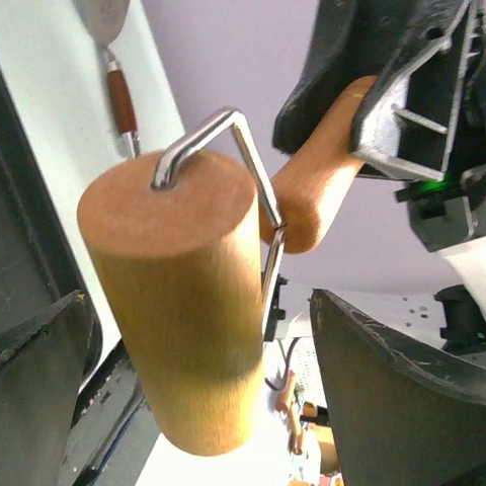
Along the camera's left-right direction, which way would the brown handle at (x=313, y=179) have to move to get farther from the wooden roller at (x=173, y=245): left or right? right
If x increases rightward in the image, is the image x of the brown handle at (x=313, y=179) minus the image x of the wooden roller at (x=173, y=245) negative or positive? positive
